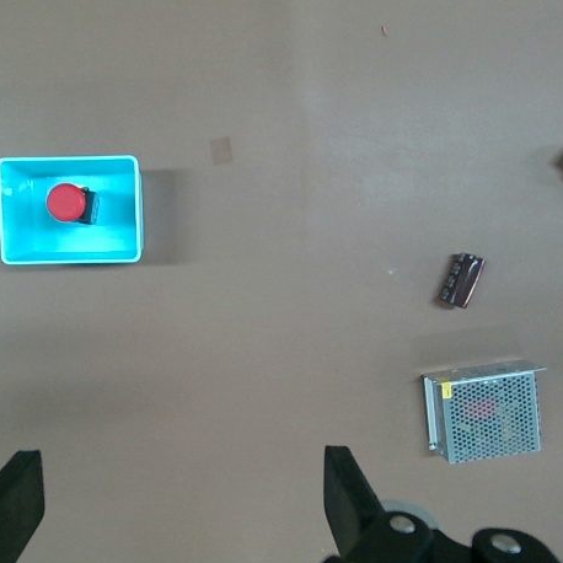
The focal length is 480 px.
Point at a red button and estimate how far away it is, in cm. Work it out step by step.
Pixel: (66, 203)
Opposite edges: (47, 202), (85, 202)
Size in the image = 85 − 47 = 38 px
Actual size ≈ 3.7 cm
Depth = focal length × actual size / size in the image = 480 × 3.7 / 38 = 46.7 cm
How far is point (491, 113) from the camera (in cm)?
55.0
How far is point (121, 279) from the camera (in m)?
0.560
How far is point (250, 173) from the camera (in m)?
0.552
